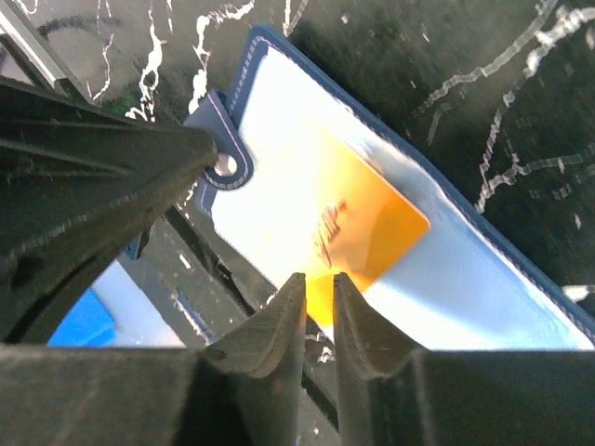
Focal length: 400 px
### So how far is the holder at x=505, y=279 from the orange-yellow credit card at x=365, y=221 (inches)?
1.9

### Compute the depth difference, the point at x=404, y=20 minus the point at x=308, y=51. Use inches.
-1.1

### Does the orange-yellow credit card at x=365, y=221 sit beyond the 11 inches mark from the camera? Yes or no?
No

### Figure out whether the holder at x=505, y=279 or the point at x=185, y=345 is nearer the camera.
holder at x=505, y=279

